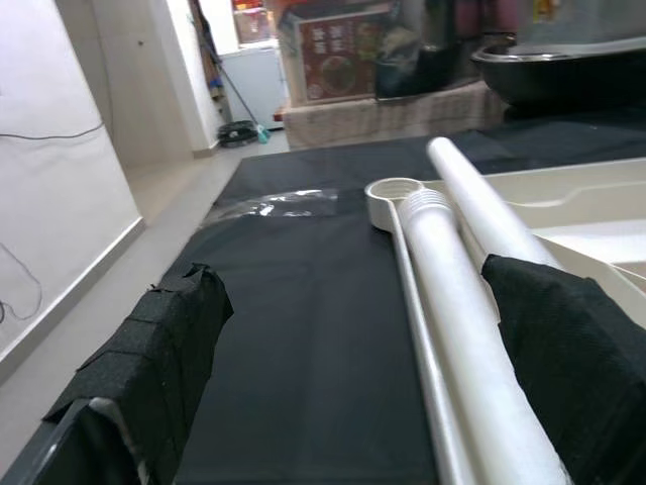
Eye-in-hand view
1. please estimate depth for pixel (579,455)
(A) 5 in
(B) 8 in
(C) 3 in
(C)
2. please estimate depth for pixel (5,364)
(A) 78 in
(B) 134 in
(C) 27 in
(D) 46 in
(D)
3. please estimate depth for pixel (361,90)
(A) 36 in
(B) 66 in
(A)
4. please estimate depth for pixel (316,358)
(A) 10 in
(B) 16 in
(A)
